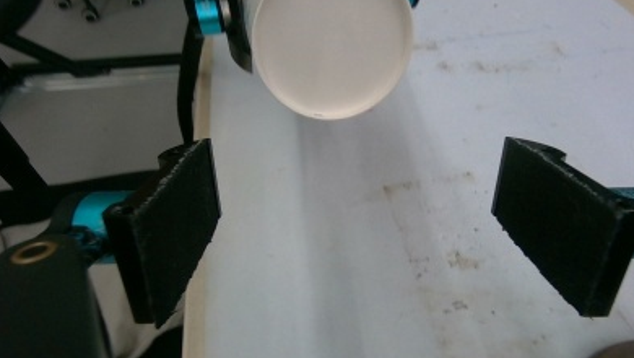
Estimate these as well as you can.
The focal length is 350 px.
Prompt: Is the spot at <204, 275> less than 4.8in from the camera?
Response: No

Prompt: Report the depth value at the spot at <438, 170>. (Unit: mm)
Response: 289

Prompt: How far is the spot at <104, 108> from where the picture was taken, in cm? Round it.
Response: 130

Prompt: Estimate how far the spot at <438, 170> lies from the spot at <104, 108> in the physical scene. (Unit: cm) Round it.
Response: 136

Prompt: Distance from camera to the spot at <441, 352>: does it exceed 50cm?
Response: No

